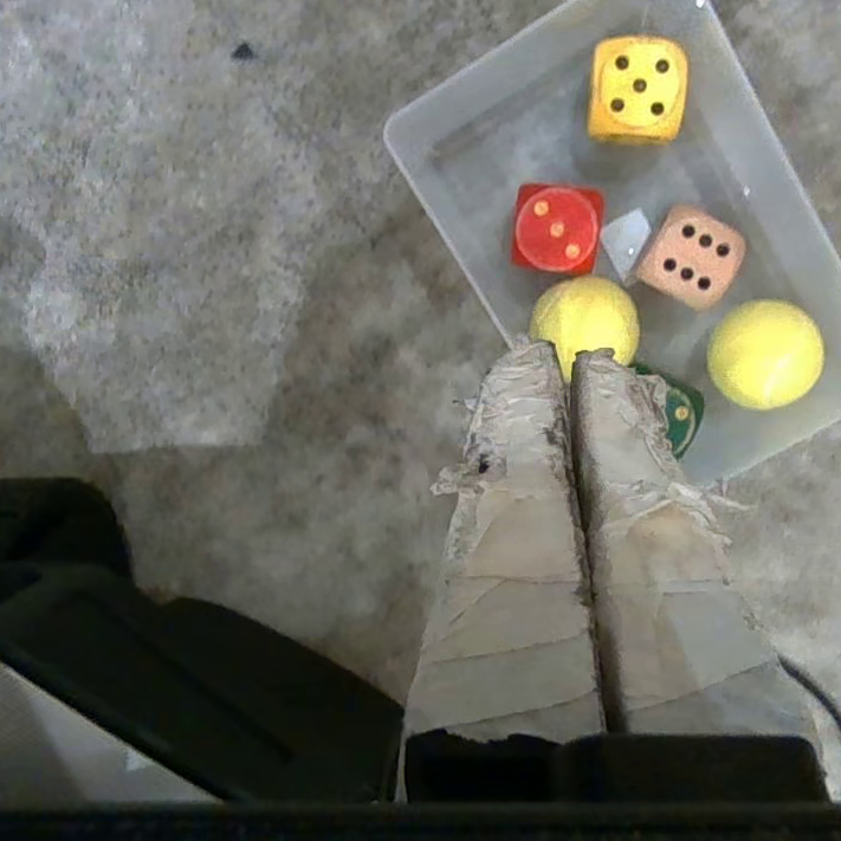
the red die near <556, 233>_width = 4.8 centimetres.
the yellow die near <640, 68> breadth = 5.2 centimetres.
